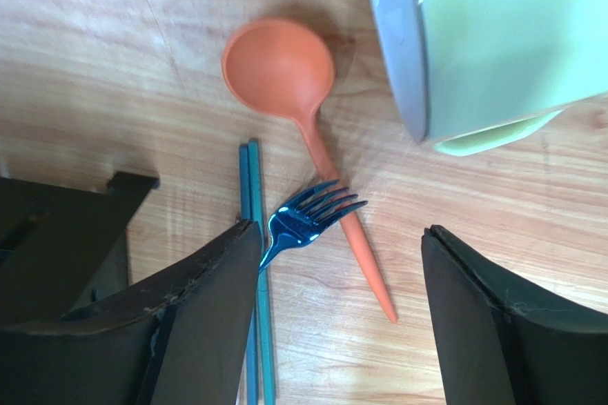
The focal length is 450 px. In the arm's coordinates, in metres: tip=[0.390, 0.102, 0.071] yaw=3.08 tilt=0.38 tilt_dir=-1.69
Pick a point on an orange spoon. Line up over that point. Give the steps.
Orange spoon: at (277, 64)
Spot straight below the gripper: (337, 156)
Gap right in the image: about -0.023 m
Gap up in the image: about 0.044 m
Image right, in the arm's axes = (cos(yaw), sin(yaw)) = (cos(3.08), sin(3.08)) = (-0.998, 0.062)
Image up, in the arm's axes = (-sin(yaw), cos(yaw)) = (-0.062, -0.998)
Move = gap right * image right + gap up * image up = -0.023 * (-0.998, 0.062) + 0.044 * (-0.062, -0.998) = (0.020, -0.045) m
Target = tip + move = (0.390, 0.102) + (0.020, -0.045) = (0.410, 0.057) m
Length of the move = sqrt(0.020^2 + (-0.045)^2) = 0.049 m
Already lined up (within 0.02 m)? 0.049 >= 0.02, so no
